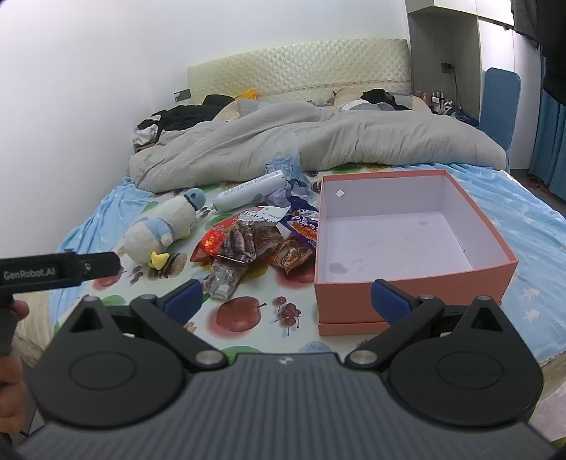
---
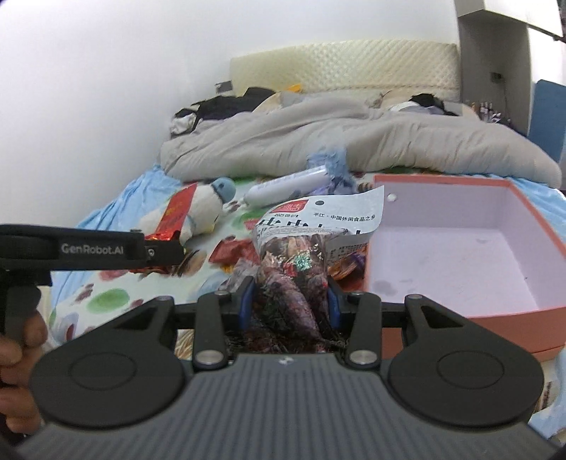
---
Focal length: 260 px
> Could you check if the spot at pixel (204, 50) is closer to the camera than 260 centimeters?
Yep
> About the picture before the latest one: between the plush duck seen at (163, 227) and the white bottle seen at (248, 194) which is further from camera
The white bottle
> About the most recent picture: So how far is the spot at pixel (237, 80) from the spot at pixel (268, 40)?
42.3 centimeters
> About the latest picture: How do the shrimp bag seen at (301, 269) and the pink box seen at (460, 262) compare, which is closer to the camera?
The shrimp bag
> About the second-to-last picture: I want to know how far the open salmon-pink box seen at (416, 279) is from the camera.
29.5 centimeters
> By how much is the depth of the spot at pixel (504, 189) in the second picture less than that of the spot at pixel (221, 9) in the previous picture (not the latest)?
121.7 centimeters
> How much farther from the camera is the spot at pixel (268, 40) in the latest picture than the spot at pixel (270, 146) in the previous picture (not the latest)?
88.0 centimeters
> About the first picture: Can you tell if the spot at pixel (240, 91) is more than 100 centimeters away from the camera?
Yep
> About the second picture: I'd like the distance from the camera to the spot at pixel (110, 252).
10.4 centimeters
